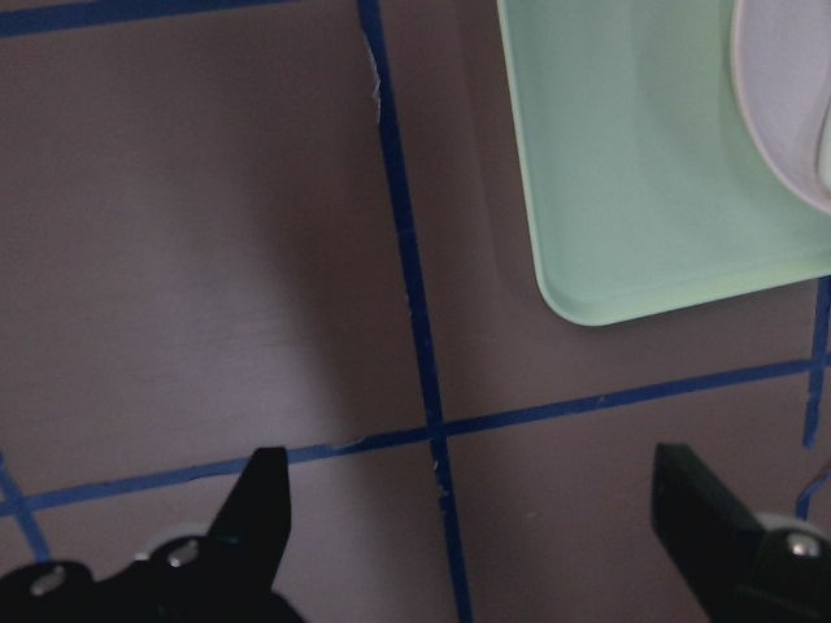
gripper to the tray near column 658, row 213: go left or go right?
My answer: right.
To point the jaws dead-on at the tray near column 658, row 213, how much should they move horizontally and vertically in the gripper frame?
The gripper should go 4.2 in to the right and 2.1 in up.
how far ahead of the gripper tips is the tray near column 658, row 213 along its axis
It's 7.1 in.
